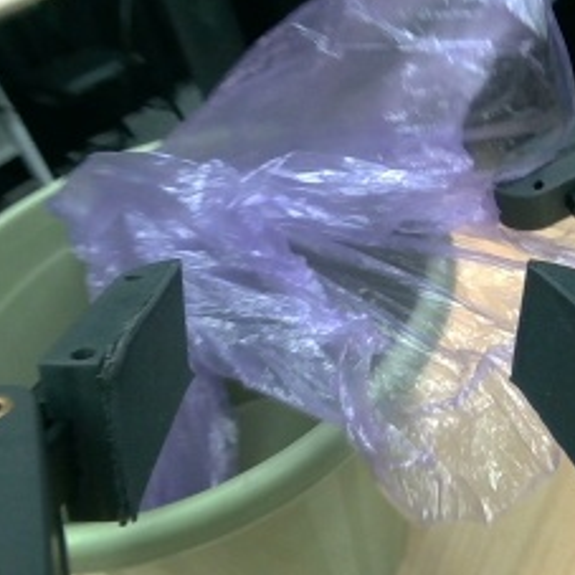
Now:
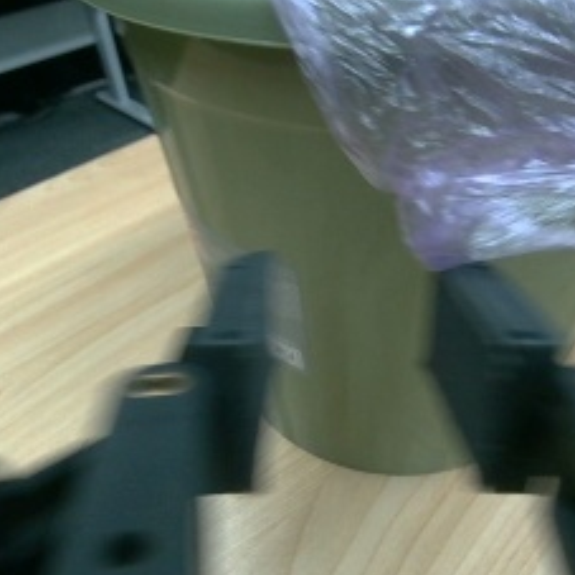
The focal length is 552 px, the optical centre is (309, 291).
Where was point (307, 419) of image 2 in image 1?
out of view
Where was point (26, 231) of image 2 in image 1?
out of view
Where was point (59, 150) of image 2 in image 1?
hidden
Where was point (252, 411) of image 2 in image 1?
on the gripper
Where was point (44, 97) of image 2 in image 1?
out of view
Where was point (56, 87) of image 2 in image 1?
out of view
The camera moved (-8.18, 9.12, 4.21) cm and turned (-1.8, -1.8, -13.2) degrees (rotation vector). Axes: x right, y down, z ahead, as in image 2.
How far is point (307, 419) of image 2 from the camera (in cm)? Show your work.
Same point in image 1: out of view, so can't triangulate
Estimated depth ≈ 23.0 cm
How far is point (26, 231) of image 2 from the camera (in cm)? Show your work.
Same point in image 1: out of view, so can't triangulate
Estimated depth ≈ 38.7 cm
